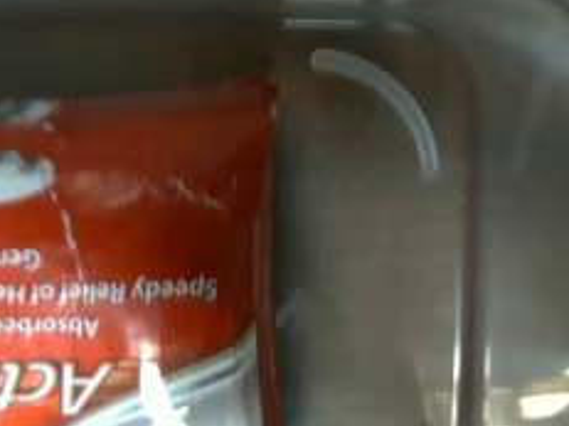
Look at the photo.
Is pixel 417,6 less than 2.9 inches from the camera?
No
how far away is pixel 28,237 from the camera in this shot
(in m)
About 0.119 metres
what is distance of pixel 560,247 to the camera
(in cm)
About 15.3 centimetres
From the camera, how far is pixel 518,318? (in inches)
About 6.1 inches
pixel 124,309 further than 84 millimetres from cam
Yes
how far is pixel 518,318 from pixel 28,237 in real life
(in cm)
About 9.3 centimetres
